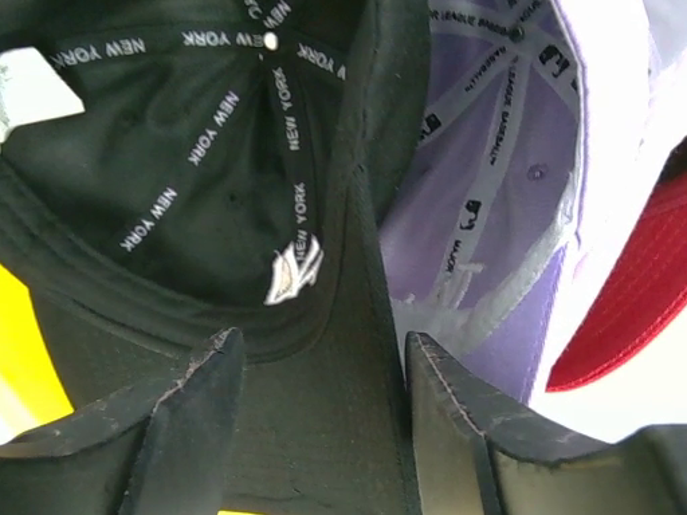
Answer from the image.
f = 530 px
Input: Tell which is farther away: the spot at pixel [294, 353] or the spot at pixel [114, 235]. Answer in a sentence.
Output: Of the spot at pixel [294, 353] and the spot at pixel [114, 235], the one with the larger depth is the spot at pixel [114, 235].
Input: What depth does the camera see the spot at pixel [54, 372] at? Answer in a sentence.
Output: The image puts the spot at pixel [54, 372] at a depth of 0.219m.
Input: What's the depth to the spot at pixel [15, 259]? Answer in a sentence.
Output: The depth at the spot at pixel [15, 259] is 0.213m.
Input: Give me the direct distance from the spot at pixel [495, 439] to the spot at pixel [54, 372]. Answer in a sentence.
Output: The vector from the spot at pixel [495, 439] to the spot at pixel [54, 372] has a length of 0.207m.
